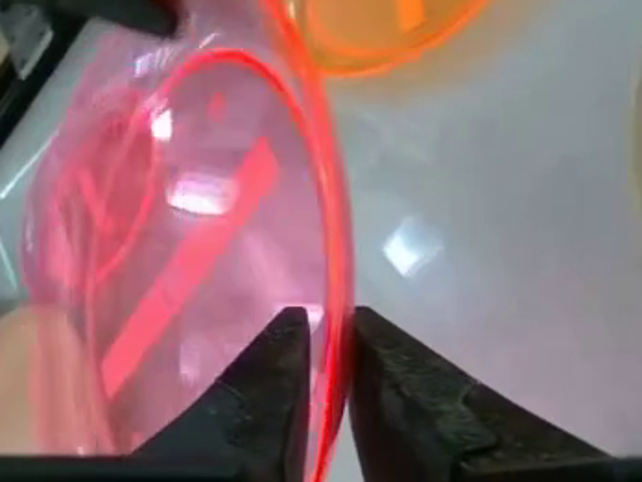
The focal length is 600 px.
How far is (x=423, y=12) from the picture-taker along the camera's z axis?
0.957 feet

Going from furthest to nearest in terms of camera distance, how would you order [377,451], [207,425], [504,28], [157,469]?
[504,28] > [377,451] > [207,425] > [157,469]

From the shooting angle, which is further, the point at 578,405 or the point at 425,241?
the point at 425,241

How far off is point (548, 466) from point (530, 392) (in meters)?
0.18

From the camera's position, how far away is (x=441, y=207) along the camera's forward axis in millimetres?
258

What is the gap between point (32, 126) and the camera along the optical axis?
519 mm

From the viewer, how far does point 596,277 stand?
0.705 ft

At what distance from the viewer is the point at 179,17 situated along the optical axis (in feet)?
0.55

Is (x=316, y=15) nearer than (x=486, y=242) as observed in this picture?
No

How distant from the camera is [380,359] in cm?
8.5

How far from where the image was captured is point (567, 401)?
20.9 centimetres

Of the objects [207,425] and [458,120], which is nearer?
[207,425]

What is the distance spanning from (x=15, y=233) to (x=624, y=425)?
1.494 feet

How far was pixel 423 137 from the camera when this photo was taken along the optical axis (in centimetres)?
27.4

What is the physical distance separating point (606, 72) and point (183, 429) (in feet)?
0.74

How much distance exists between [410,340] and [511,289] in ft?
0.50

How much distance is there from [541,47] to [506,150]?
0.152 ft

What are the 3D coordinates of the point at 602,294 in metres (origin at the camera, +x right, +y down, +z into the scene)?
(0.096, 0.018, 0.212)

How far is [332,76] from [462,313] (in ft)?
0.48

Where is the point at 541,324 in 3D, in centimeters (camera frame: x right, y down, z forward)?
(7.9, 3.0, 22.1)

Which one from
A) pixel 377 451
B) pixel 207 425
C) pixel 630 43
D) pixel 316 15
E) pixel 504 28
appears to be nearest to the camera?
pixel 207 425

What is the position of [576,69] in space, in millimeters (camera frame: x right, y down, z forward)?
(100, -67, 241)

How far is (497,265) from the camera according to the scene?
23.7 cm
